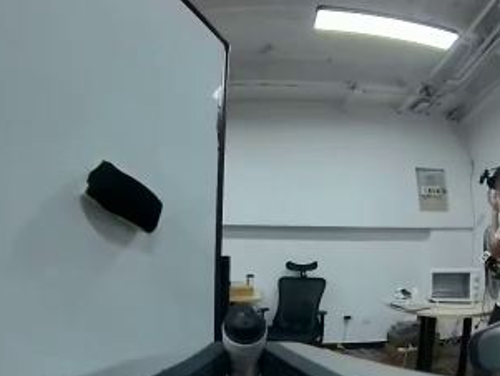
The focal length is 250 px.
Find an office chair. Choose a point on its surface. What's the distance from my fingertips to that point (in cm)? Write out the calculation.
Where the fingertips would meet: pixel (260, 336), depth ≈ 11.0 cm
Office chair: pixel (298, 300), depth ≈ 257.8 cm
Ahead = object depth - fingertip depth = 257.8 - 11.0 = 246.8 cm
Right of the fingertips ≈ 57.7 cm
Down from the fingertips ≈ 78.7 cm
Distance = sqrt(ahead^2 + right^2 + down^2) = sqrt(246.8^2 + 57.7^2 + 78.7^2) = 265.4 cm
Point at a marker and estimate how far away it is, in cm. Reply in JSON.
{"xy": [241, 375], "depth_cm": 10.2}
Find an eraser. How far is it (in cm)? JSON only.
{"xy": [123, 197], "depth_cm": 31.5}
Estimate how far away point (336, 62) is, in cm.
260.9
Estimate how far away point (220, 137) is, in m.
0.583
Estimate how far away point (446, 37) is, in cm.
146.2
